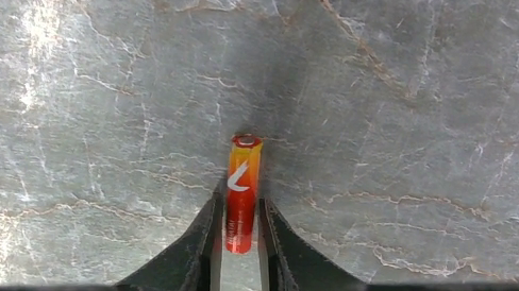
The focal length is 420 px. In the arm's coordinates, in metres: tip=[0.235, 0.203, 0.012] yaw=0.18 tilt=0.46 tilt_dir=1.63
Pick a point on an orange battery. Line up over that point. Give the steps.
Orange battery: at (245, 152)
Going straight down, the gripper lands at: (238, 208)
Error right in the picture ≈ 0.001 m
Error up in the picture ≈ 0.024 m
Picture right, in the arm's axes = (cos(yaw), sin(yaw)) = (cos(0.18), sin(0.18)) = (0.984, 0.179)
Picture up, in the arm's axes = (-sin(yaw), cos(yaw)) = (-0.179, 0.984)
Move = error right × picture right + error up × picture up = 0.001 × (0.984, 0.179) + 0.024 × (-0.179, 0.984) = (-0.003, 0.024) m
Target = tip + move = (0.235, 0.203) + (-0.003, 0.024) = (0.232, 0.227) m
Length of the move = √((-0.003)² + 0.024²) = 0.024 m
Lined up before moving (within 0.02 m)? 0.024 ≥ 0.02, so no
